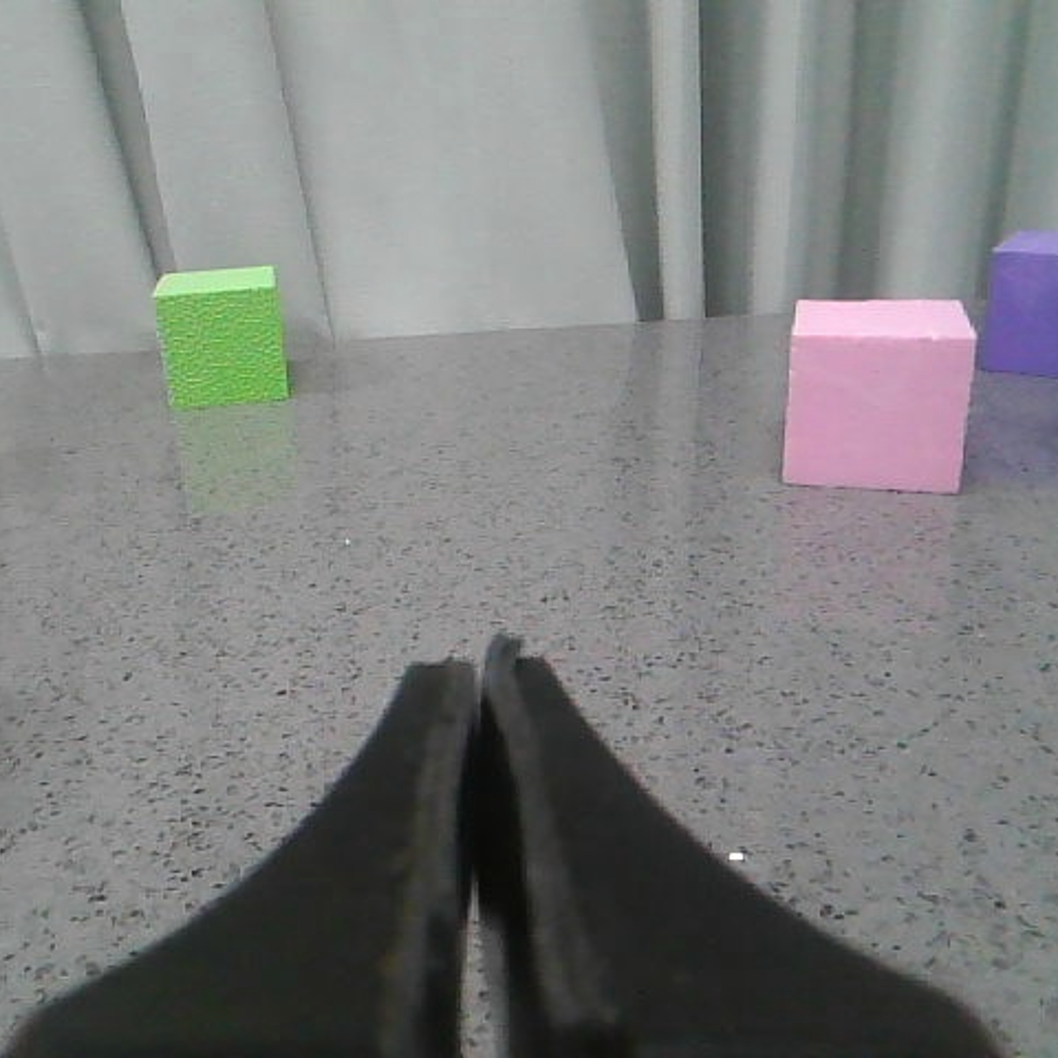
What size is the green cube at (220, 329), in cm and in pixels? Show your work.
Real size: about 7.0 cm
Opposite edges: (214, 271), (228, 403)
Size in pixels = sqrt((228 - 214)^2 + (403 - 271)^2) = 133 px
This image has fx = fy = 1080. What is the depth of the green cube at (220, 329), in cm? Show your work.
Distance from the camera = focal length * real size / size in pixels = 1080 * 7.0 / 133 = 56.8 cm
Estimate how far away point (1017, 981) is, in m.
0.20
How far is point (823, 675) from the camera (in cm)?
29.5
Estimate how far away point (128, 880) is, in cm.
23.6
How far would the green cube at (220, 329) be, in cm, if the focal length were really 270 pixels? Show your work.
Distance from the camera = focal length * real size / size in pixels = 270 * 7.0 / 133 = 14.2 cm
